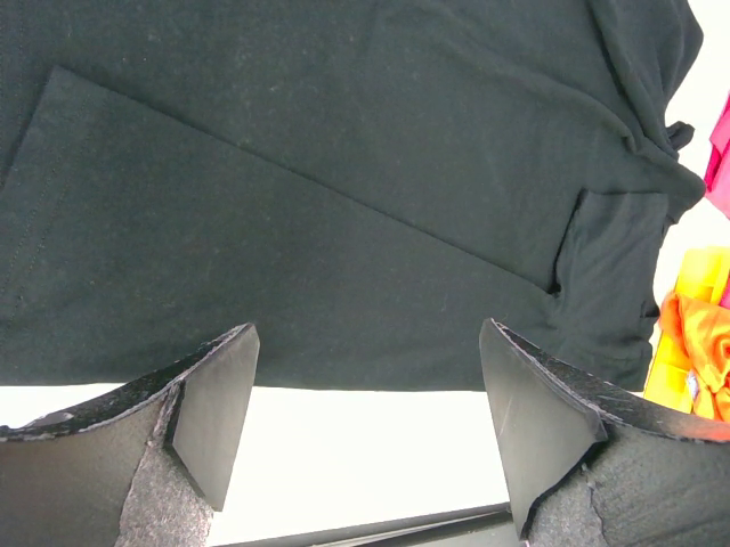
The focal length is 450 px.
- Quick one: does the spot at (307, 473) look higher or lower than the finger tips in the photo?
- In the photo, the spot at (307, 473) appears lower than the finger tips.
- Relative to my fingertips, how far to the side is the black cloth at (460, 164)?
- Roughly 72 mm right for the black cloth at (460, 164).
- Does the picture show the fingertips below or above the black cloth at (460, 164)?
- The fingertips appear below the black cloth at (460, 164) in the picture.
